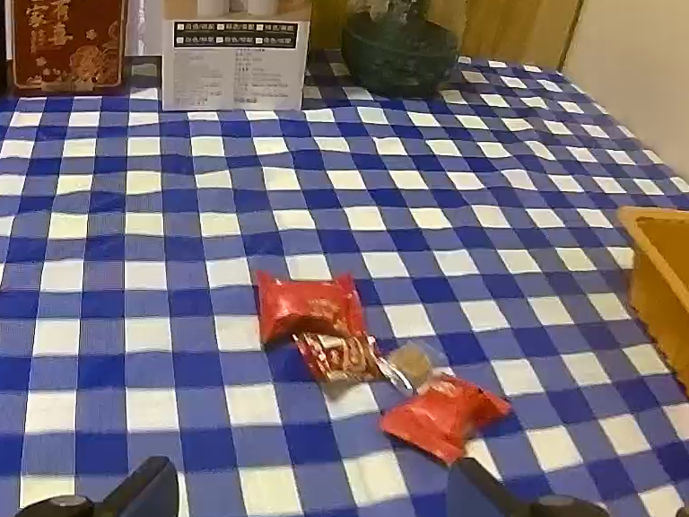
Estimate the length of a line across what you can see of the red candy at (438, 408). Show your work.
Actual span ≈ 3.5 cm
Endpoints: (422, 390), (466, 439)
Span in the image = √((466 - 422)² + (439 - 390)²) = 66 px
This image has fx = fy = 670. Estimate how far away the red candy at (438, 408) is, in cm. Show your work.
Depth = focal length · actual span / span in the image = 670 · 3.5 / 66 = 35.5 cm
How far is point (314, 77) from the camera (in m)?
0.691
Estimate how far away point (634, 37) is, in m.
0.700
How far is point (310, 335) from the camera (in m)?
0.379
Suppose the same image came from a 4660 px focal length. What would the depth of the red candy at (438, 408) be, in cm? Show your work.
Depth = focal length · actual span / span in the image = 4660 · 3.5 / 66 = 247.1 cm
